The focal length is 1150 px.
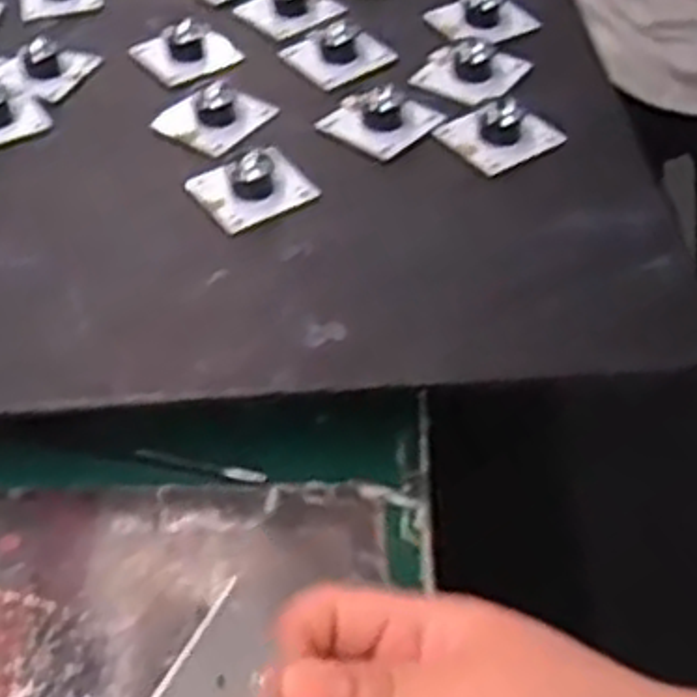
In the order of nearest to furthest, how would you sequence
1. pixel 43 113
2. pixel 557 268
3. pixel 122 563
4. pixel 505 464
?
pixel 122 563 → pixel 557 268 → pixel 43 113 → pixel 505 464

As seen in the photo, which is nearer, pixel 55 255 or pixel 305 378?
pixel 305 378

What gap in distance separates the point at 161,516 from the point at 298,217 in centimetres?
15.0

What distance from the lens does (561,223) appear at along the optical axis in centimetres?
50.8

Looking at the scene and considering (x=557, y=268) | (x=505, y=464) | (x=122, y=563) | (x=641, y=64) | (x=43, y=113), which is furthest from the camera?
(x=641, y=64)

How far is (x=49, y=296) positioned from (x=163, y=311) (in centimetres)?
5.0

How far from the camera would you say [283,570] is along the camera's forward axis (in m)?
0.410

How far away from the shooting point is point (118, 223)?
50.2cm

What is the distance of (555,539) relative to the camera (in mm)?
869

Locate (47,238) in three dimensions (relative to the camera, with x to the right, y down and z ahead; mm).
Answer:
(-129, -47, 494)

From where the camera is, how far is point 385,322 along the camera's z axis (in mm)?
459

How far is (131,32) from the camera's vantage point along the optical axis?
617 mm

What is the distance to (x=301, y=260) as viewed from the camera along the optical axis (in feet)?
1.599

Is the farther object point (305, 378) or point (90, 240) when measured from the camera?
point (90, 240)

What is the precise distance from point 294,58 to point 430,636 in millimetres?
366

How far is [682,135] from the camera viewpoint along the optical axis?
1220 millimetres

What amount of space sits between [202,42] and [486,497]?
1.389 feet

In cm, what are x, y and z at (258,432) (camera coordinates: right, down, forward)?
(-3.6, 3.4, 45.9)

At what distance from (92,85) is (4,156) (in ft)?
0.219

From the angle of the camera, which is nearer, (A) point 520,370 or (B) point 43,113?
(A) point 520,370

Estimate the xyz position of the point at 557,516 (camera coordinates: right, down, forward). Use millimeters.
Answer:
(157, 127, 871)

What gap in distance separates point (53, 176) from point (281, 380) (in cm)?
16.9

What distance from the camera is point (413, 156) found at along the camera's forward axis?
0.537 m
